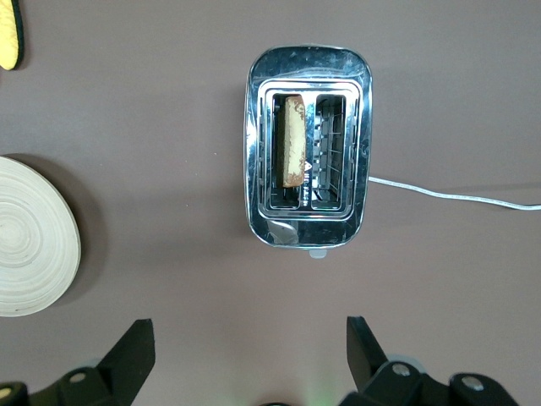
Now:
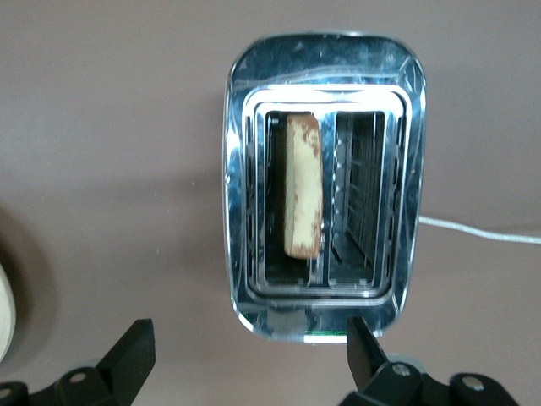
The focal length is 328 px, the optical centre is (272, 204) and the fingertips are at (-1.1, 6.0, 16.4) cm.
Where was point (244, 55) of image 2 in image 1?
[259, 59]
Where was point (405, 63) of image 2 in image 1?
[358, 65]
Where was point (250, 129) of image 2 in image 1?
[262, 106]
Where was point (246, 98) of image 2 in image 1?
[260, 86]
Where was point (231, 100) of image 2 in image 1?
[250, 87]
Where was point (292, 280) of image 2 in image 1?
[288, 206]
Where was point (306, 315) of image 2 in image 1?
[297, 228]
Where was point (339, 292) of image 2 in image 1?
[318, 212]
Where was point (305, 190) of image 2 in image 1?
[295, 139]
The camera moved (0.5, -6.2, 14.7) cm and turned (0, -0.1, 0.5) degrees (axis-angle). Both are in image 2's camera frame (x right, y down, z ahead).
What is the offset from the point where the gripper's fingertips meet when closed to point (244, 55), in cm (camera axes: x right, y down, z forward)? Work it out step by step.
Match in image 1: (259, 59)
Lens distortion: small, but there's too little parallax to triangulate reliably
Estimated depth ≈ 23.3 cm
Right of the camera = (x - centre x) × depth / focal length = (244 - 272) × 23.3 / 328 = -2.0 cm
Down from the camera = (y - centre y) × depth / focal length = (55 - 204) × 23.3 / 328 = -10.6 cm
From the fingertips = (right, down, depth) - fingertips = (-2.0, -10.6, 23.3) - (-1.1, 6.0, 16.4) = (-0.9, -16.6, 6.9) cm
Between the fingers? no
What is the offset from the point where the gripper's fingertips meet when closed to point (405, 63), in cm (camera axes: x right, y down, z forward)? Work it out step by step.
Match in image 1: (358, 65)
Lens distortion: small
Corrected for the turn = (358, 65) rotated by (0, 0.1, -0.5) degrees = (357, 64)
Disparity in x = 357 - 405 = -48 px
Pixels from centre = 357 - 272 = 85 px
Depth = (focal length × move right - pixels from centre × move ahead) / disparity = (328 × 0.5 - 85 × 14.7) / (-48) = (164 - 1249.5) / (-48) = -1085.5 / (-48) = 22.6 cm
Right of the camera ≈ 9.3 cm
Down from the camera ≈ -9.9 cm
From the fingertips = (right, down, depth) - fingertips = (9.3, -9.9, 22.6) - (-1.1, 6.0, 16.4) = (10.4, -15.9, 6.2) cm
Between the fingers? no
